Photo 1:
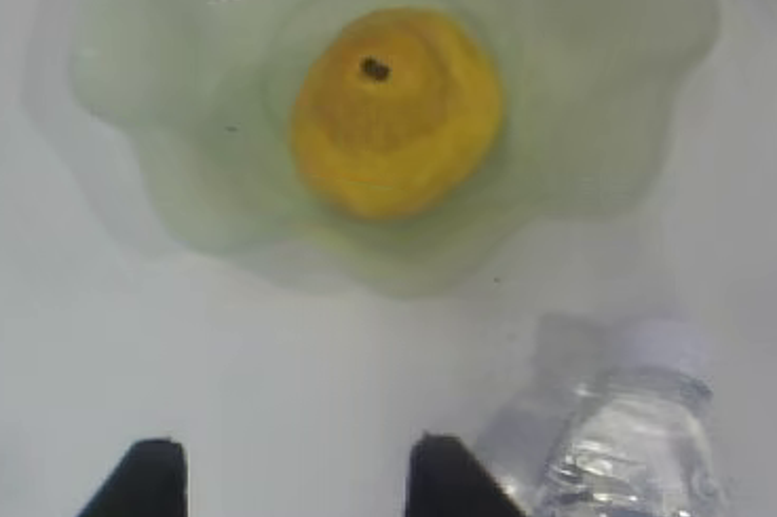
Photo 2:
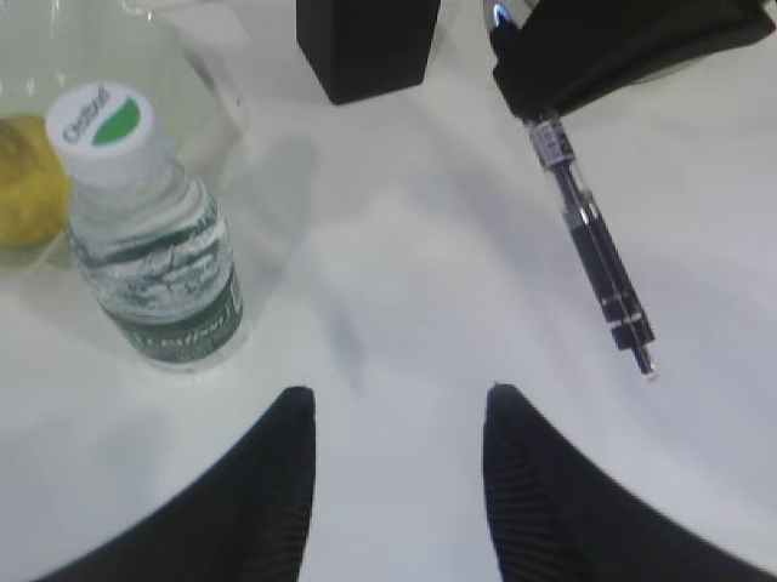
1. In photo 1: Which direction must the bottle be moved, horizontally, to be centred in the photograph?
left
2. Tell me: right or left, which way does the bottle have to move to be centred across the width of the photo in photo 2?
right
